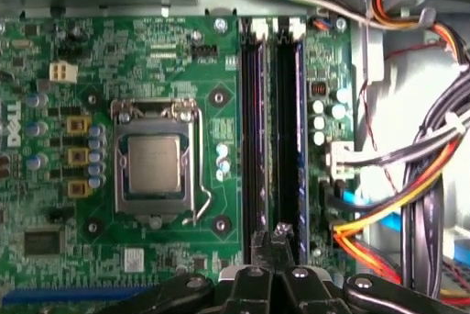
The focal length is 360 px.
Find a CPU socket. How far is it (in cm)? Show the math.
Location: (154, 132)
Edge pixels: (156, 99), (156, 216)
Apparent size = 216 - 99 = 117 px
Physical size ~ 6.8 cm
Distance = focal length * physical size / apparent size = 360 * 6.8 / 117 = 20.9 cm
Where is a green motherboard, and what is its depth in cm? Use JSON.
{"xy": [101, 152], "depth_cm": 21.1}
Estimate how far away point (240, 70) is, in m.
0.217
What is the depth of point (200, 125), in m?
0.215
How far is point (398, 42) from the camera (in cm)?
23.6
